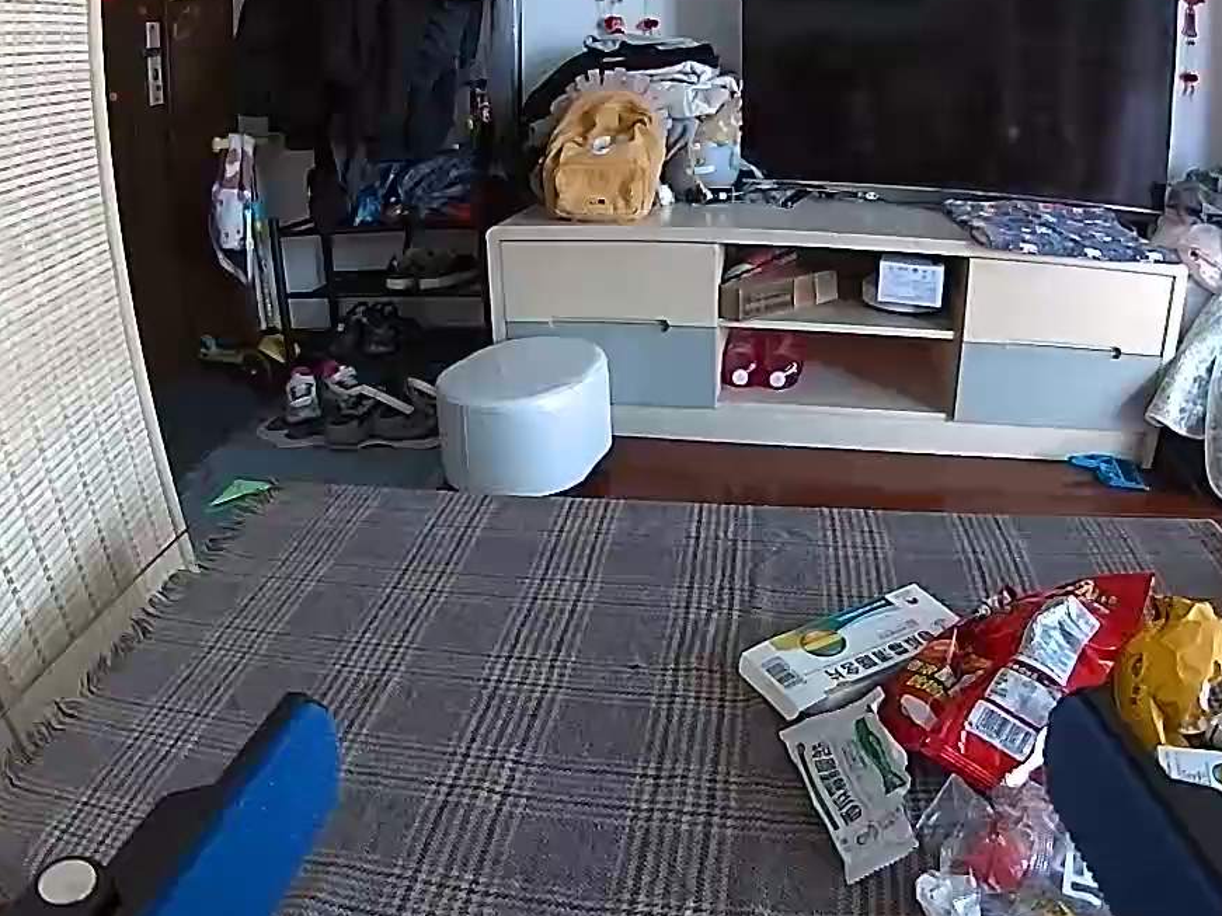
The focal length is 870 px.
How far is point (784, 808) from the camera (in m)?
0.470
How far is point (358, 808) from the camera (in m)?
0.456
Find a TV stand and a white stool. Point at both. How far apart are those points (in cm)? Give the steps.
TV stand: at (1041, 359), depth ≈ 168.8 cm
White stool: at (526, 404), depth ≈ 147.0 cm
Difference in the image plane ≈ 101.4 cm
Depth difference = 168.8 - 147.0 = 21.8 cm
Straight-line distance = √(difference in the image plane² + depth difference²) = √(101.4² + 21.8²) = 103.7 cm
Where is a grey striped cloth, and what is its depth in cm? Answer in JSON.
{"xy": [573, 898], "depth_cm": 41.0}
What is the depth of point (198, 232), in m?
2.213
